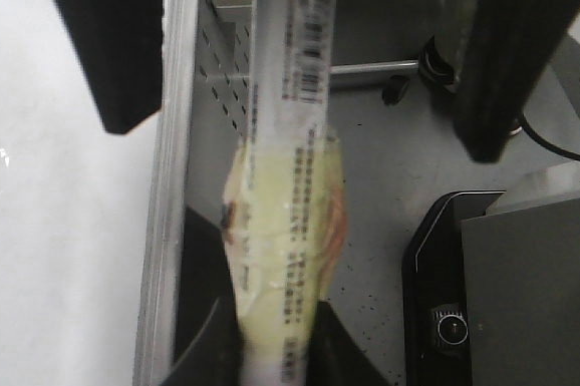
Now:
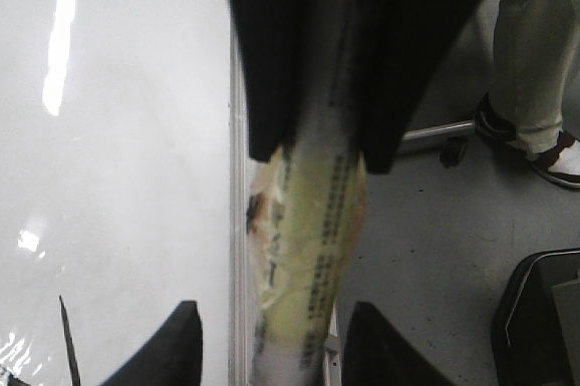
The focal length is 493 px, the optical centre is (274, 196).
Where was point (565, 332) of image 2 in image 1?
[465, 260]
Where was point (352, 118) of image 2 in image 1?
moved
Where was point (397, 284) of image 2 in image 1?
hidden
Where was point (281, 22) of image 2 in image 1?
moved
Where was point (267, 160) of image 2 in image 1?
moved
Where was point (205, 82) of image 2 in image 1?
out of view
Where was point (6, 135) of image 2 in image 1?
out of view
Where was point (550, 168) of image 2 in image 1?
hidden
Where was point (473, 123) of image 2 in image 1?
[416, 63]
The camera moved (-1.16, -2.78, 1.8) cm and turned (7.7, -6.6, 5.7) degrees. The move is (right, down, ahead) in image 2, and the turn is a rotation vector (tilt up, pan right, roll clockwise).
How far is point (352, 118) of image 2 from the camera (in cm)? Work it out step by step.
In image 1: it moved, so can't triangulate
Depth by eye ≈ 9.0 cm
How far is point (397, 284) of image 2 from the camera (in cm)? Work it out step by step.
In image 1: hidden, so can't triangulate
Depth by eye ≈ 108.0 cm
